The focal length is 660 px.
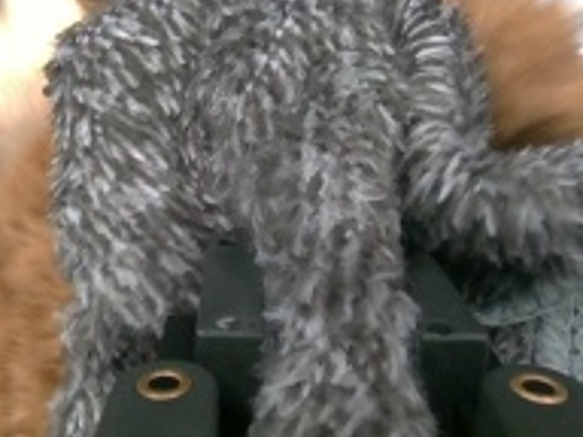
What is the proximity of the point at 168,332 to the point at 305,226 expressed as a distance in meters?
0.023

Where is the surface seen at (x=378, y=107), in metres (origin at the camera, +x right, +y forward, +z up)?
(0.012, 0.095, 0.016)

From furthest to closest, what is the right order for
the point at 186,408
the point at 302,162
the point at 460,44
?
the point at 460,44
the point at 302,162
the point at 186,408

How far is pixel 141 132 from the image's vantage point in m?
0.104

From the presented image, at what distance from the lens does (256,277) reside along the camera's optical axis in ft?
0.279

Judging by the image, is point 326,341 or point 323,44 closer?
point 326,341

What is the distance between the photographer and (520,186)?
9.1 cm

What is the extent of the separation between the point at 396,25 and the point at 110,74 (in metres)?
0.049

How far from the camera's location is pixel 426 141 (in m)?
0.093

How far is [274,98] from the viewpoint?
0.318 feet

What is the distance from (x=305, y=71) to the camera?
3.91 inches

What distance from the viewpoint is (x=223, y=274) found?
85 mm

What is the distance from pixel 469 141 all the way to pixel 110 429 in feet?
0.204

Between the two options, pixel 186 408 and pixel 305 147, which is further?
pixel 305 147

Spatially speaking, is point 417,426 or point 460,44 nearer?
point 417,426

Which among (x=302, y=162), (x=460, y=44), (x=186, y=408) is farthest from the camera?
(x=460, y=44)

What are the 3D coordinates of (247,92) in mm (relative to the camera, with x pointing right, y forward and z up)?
(-7, 99, 19)

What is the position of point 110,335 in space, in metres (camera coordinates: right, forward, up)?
(-0.025, 0.088, -0.016)

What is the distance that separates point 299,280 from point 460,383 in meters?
0.022

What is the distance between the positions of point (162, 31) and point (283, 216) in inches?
1.94

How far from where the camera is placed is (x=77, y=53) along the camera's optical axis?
4.55 inches

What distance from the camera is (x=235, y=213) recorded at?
0.092m
